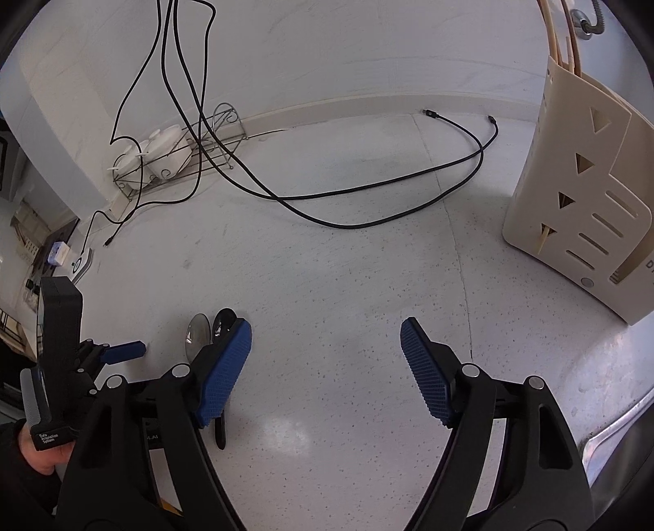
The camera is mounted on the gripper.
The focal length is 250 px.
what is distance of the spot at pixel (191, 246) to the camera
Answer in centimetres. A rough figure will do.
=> 29cm.
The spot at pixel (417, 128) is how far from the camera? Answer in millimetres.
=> 323mm.
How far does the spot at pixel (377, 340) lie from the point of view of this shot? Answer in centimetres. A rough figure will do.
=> 18cm.
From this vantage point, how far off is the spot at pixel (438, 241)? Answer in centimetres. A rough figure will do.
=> 22cm.
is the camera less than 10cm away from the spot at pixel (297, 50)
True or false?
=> False.
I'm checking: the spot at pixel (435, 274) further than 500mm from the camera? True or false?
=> False.
